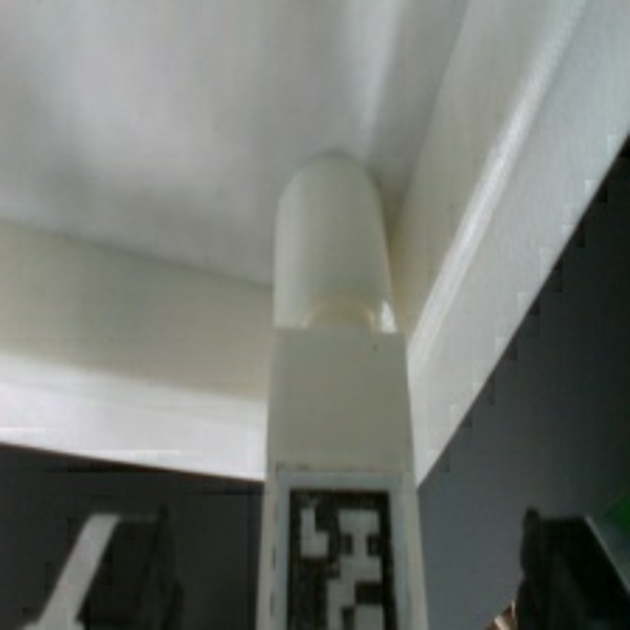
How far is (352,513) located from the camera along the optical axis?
0.281 ft

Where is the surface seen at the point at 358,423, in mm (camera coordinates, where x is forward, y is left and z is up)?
(92, -8, -13)

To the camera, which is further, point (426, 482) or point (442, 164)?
point (426, 482)

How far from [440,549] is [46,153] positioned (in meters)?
0.222

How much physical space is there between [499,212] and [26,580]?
270 millimetres

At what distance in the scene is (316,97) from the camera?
0.364 ft

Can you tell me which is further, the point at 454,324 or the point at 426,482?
the point at 426,482

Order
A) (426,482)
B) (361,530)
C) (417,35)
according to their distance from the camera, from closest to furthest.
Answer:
1. (361,530)
2. (417,35)
3. (426,482)

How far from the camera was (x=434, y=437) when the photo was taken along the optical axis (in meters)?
0.142

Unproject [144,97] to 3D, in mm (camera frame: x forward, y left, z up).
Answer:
(108, 42, 29)

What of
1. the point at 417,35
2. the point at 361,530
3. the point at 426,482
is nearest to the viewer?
the point at 361,530

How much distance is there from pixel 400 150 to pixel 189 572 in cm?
19.5

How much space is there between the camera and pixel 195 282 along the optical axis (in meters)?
0.134

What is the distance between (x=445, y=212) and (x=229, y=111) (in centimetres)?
5.5

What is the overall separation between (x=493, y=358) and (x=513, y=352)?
0.054 m

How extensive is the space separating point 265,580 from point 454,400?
0.071m

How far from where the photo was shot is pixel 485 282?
0.354 ft

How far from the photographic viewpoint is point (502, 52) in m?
0.089

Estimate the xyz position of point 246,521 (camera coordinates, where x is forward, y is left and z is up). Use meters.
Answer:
(0.226, 0.037, -0.061)

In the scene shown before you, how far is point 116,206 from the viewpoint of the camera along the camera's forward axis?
0.404 ft

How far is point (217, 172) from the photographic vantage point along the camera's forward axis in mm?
120

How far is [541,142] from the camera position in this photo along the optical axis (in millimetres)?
89

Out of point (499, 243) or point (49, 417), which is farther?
point (49, 417)
